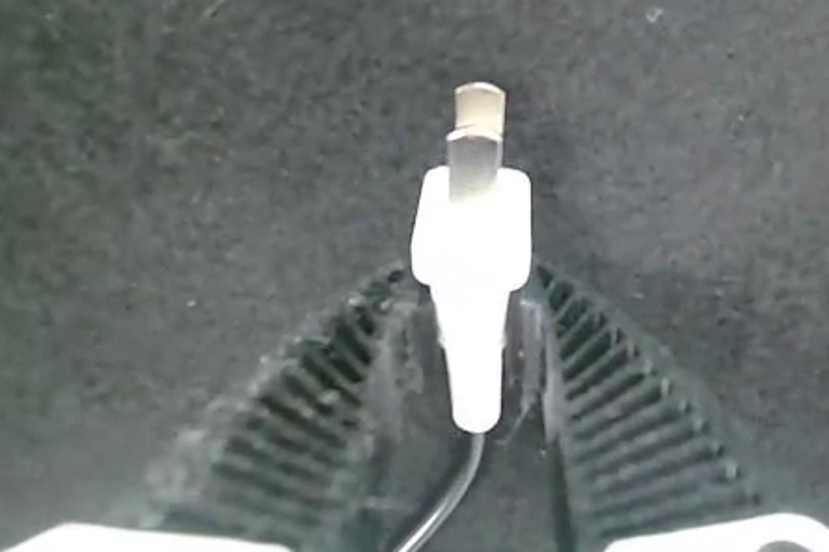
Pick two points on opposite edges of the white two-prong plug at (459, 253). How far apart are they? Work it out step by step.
Actual size ≈ 1.6 cm
Endpoints: (410, 244), (529, 267)
Apparent size = √((529 - 410)² + (267 - 244)²) = 121 px
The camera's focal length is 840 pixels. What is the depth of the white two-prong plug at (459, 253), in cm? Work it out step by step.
Distance = focal length · actual size / apparent size = 840 · 1.6 / 121 = 11.1 cm
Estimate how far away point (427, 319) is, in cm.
11.3
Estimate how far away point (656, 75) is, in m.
0.111
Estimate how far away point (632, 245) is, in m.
0.119
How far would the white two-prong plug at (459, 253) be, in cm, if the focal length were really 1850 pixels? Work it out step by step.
Distance = focal length · actual size / apparent size = 1850 · 1.6 / 121 = 24.5 cm
